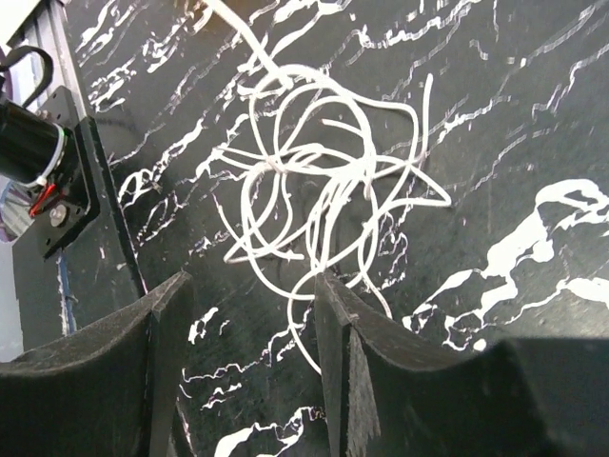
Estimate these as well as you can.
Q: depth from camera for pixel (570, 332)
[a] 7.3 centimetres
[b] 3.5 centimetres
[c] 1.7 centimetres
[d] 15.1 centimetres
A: d
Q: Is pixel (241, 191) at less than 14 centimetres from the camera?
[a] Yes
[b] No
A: b
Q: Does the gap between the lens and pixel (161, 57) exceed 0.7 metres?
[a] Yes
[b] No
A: b
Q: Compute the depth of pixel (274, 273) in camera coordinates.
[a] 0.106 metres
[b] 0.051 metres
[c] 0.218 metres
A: c
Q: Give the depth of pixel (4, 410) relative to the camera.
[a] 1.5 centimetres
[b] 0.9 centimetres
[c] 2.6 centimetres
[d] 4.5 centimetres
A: d
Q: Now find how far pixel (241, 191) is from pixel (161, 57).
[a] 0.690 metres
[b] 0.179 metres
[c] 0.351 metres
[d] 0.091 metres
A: b
